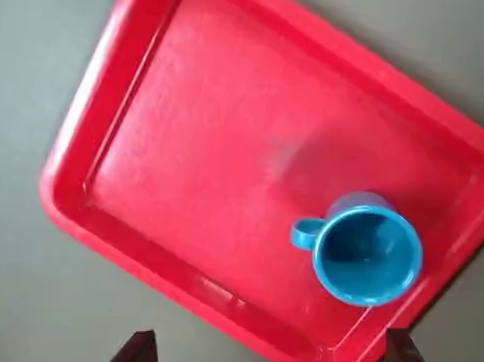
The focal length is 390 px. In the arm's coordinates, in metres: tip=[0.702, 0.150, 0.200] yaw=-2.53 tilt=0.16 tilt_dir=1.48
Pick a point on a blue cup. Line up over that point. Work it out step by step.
Blue cup: pixel (365, 247)
Going straight down, the gripper lands at: (309, 206)
Gap right in the image ~ 0.049 m
Gap up in the image ~ -0.034 m
Image right, in the arm's axes = (cos(yaw), sin(yaw)) = (cos(-2.53), sin(-2.53)) = (-0.819, -0.574)
Image up, in the arm's axes = (-sin(yaw), cos(yaw)) = (0.574, -0.819)
Move = gap right * image right + gap up * image up = 0.049 * (-0.819, -0.574) + (-0.034) * (0.574, -0.819) = (-0.060, 0.000) m
Target = tip + move = (0.702, 0.150) + (-0.060, 0.000) = (0.642, 0.150) m
Length of the move = sqrt((-0.060)**2 + 0.000**2) = 0.060 m
Lined up already (within 0.02 m)? 0.060 >= 0.02, so no
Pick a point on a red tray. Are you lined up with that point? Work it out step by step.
Red tray: pixel (226, 114)
Going straight down, the gripper lands at: (309, 206)
Gap right in the image ~ -0.070 m
Gap up in the image ~ 0.080 m
Image right, in the arm's axes = (cos(yaw), sin(yaw)) = (cos(-2.53), sin(-2.53)) = (-0.819, -0.574)
Image up, in the arm's axes = (-sin(yaw), cos(yaw)) = (0.574, -0.819)
Move = gap right * image right + gap up * image up = -0.070 * (-0.819, -0.574) + 0.080 * (0.574, -0.819) = (0.103, -0.025) m
Target = tip + move = (0.702, 0.150) + (0.103, -0.025) = (0.805, 0.125) m
Length of the move = sqrt(0.103**2 + (-0.025)**2) = 0.106 m
Lined up (within 0.02 m)? 0.106 >= 0.02, so no
